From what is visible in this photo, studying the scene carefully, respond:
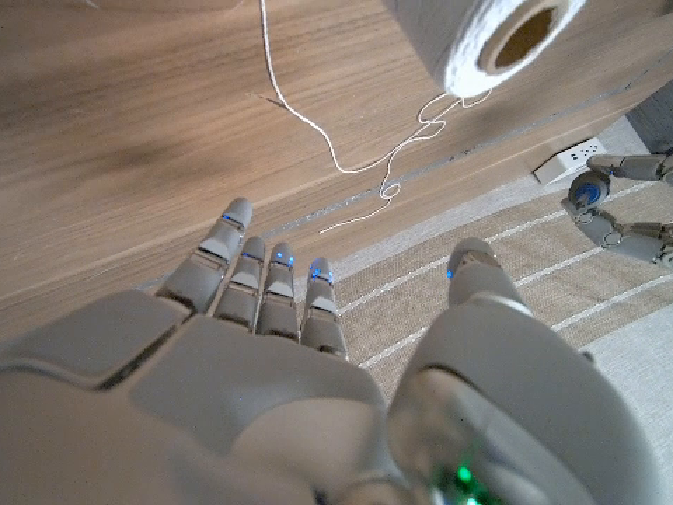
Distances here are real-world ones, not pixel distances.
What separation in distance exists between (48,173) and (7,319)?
206mm

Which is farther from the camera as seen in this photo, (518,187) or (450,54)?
(518,187)

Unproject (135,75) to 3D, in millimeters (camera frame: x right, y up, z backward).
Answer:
(-101, 82, -148)

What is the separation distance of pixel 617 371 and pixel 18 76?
95.8 cm

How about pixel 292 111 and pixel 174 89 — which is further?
pixel 292 111

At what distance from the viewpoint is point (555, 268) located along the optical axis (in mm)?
751

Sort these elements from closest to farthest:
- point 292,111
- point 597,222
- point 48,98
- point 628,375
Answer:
1. point 48,98
2. point 292,111
3. point 597,222
4. point 628,375

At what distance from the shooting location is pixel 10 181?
0.517ft

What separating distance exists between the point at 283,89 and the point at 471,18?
0.139 metres

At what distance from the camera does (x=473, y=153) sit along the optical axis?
52.1 centimetres

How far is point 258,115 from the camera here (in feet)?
0.711

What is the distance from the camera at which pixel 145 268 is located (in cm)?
31.5

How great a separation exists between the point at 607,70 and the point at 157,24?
627 millimetres

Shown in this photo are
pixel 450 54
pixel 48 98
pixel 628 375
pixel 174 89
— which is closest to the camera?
pixel 450 54

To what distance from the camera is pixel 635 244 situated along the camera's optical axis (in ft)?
1.180

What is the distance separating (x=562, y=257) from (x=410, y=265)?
362 millimetres

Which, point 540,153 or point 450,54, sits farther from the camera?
point 540,153

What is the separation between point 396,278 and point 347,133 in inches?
16.40

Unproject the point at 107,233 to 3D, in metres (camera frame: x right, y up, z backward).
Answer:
(-0.190, 0.015, -0.238)

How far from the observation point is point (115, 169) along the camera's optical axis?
189 mm

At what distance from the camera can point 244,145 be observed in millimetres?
235

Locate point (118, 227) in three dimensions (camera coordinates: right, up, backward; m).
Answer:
(-0.180, 0.019, -0.239)

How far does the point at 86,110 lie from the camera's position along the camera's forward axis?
0.488 feet
